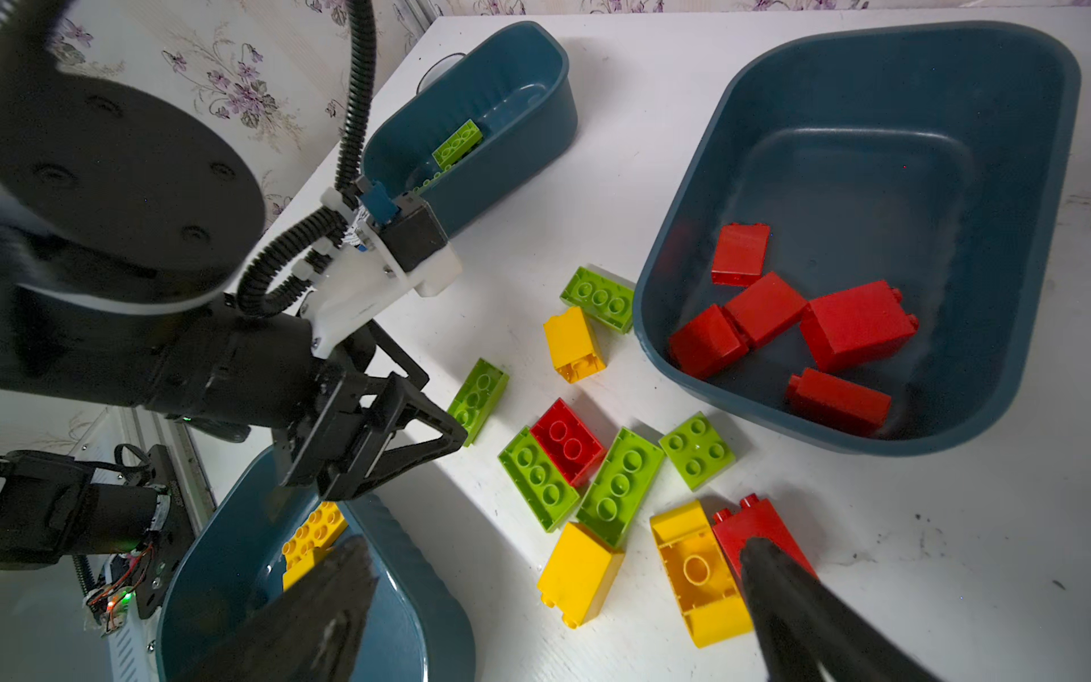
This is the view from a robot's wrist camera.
On the screen, to get to the lime green lego located at x=699, y=453, which vertical direction does the yellow lego located at x=702, y=583 need to take? up
Assuming the yellow lego located at x=702, y=583 stays put, should the green brick located at x=634, y=458 be carried down or up in the picture to reach it? down
For grasp planning: is the width of the lime green lego located at x=699, y=453 less than 1 centimeter? Answer yes or no. No
